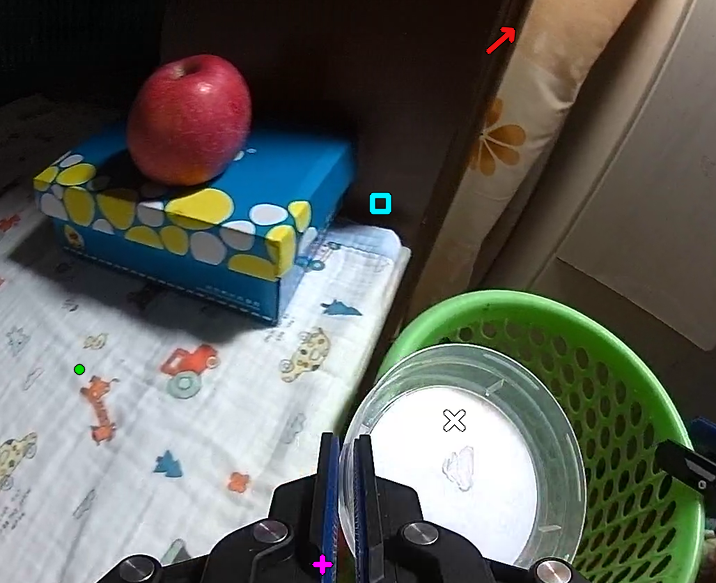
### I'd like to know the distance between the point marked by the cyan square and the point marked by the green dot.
Approximately 28.9 cm.

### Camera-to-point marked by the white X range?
Approximately 14.8 cm.

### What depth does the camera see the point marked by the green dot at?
The point marked by the green dot sits about 25.0 cm away.

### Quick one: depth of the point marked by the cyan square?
Around 39.1 cm.

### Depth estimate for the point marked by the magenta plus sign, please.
Around 6.8 cm.

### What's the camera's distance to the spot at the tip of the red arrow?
Estimated at 27.0 cm.

